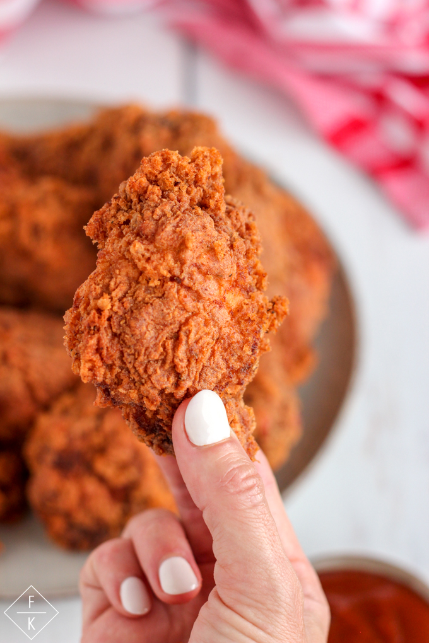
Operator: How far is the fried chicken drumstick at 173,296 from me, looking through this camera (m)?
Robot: About 0.259 m.
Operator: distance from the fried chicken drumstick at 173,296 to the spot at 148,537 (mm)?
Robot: About 103 mm.
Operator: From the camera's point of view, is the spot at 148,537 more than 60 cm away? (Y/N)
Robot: N.
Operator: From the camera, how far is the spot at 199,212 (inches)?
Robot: About 10.5 in.
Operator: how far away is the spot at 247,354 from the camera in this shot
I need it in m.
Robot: About 0.271 m.
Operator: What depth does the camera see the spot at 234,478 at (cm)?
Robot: About 25.5 cm.
